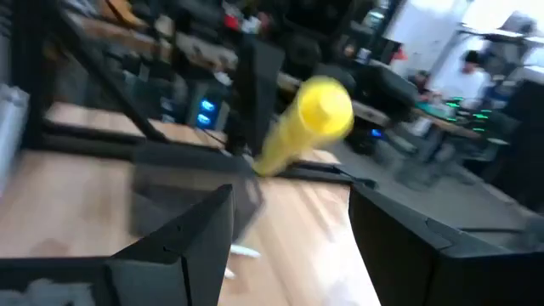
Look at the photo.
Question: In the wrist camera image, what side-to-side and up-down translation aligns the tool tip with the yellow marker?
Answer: Move the gripper 0.004 m right and 0.033 m up.

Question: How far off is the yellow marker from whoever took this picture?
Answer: Approximately 0.090 m.

